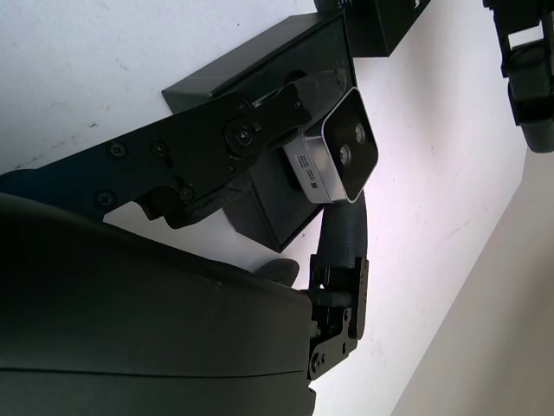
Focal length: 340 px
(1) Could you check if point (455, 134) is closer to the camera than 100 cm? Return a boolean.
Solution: True
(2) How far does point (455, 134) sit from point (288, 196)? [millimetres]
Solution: 336 mm
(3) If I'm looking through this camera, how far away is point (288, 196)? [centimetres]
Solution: 16.7 cm
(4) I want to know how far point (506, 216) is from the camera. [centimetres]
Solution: 76.5 cm
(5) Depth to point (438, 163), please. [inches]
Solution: 15.9 in
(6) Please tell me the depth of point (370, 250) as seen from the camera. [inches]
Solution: 13.4 in
